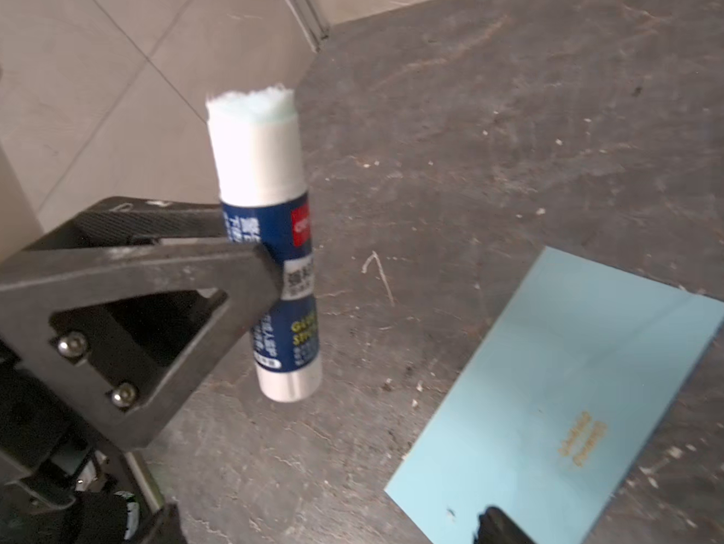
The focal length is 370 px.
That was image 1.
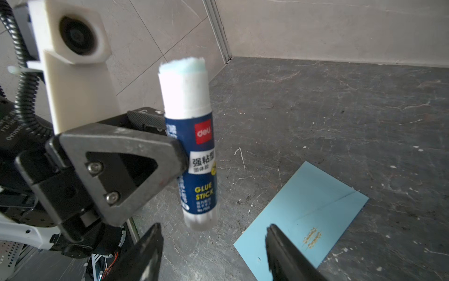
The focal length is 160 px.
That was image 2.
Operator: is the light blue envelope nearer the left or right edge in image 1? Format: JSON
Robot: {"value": "right"}
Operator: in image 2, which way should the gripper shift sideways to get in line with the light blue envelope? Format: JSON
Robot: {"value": "right"}
